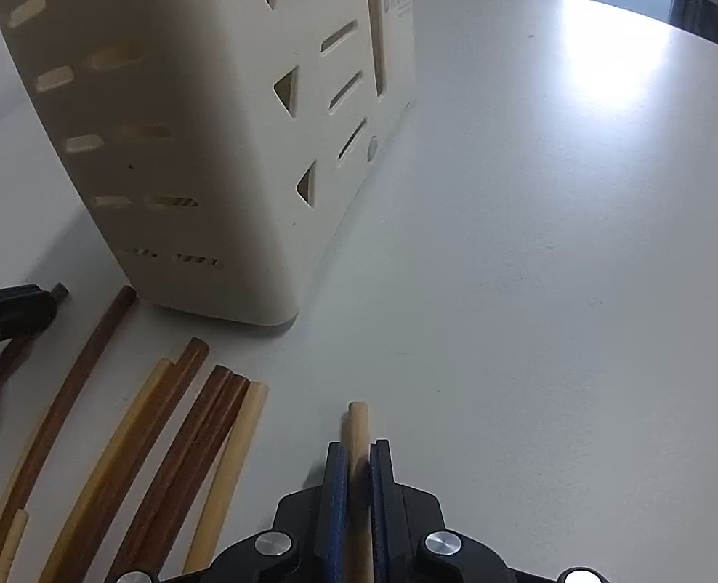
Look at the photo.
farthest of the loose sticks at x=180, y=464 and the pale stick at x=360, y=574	the loose sticks
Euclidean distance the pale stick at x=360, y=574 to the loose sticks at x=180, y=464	6.7 cm
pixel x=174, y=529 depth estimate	11.3 cm
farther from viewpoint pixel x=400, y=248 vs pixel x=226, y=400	pixel x=400, y=248
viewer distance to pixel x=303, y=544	7.5 cm
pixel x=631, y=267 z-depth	16.1 cm
